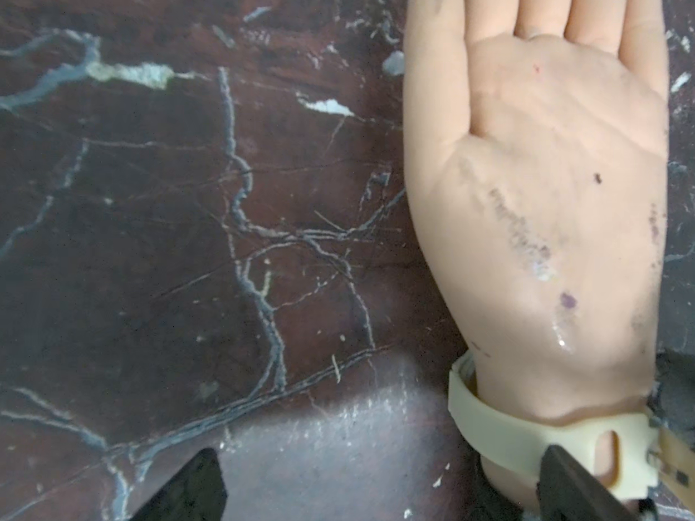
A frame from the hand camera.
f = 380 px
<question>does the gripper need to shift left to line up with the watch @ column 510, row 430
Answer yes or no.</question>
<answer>no</answer>
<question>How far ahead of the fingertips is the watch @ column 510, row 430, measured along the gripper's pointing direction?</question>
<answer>approx. 8 millimeters</answer>
